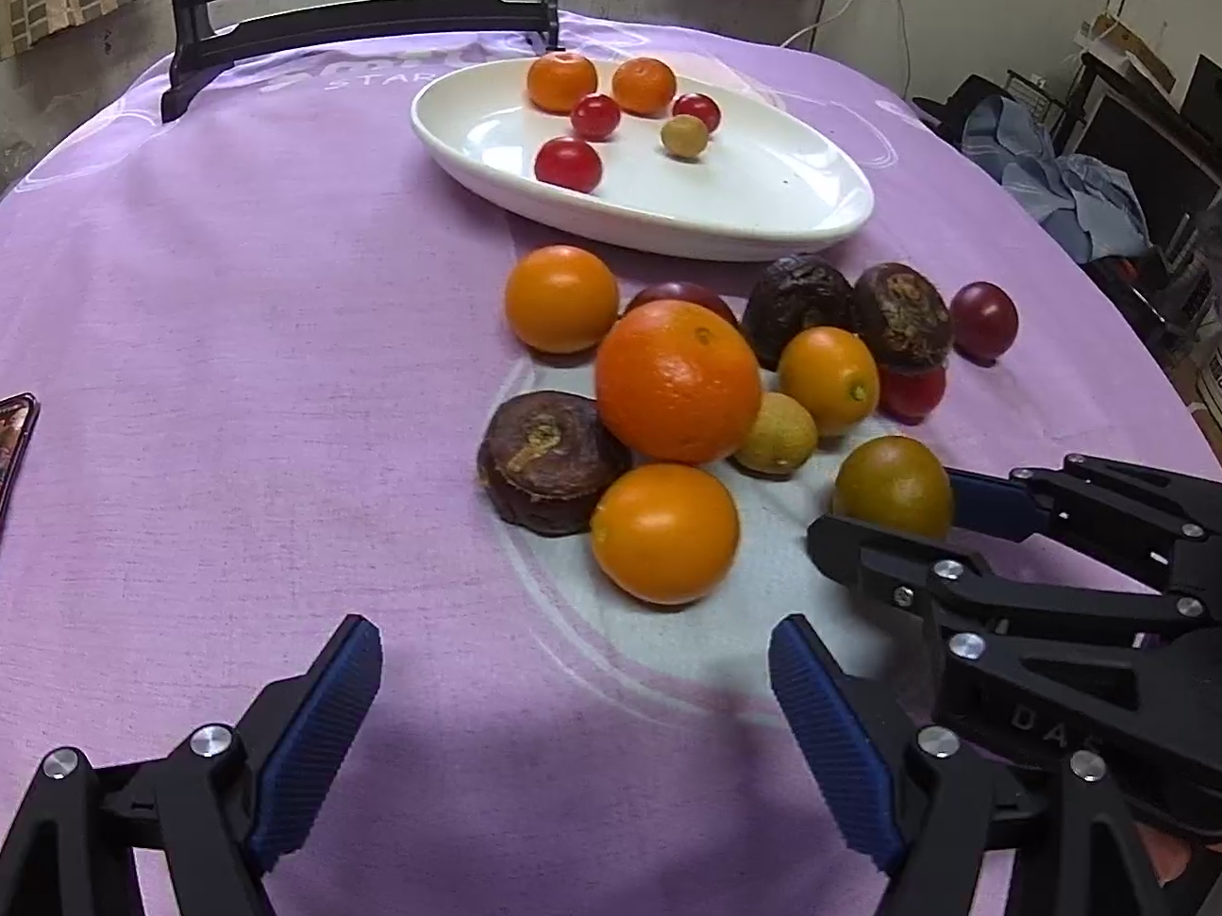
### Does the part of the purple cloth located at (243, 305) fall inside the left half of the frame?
yes

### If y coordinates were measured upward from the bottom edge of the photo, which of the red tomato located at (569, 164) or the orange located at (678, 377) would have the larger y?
the red tomato

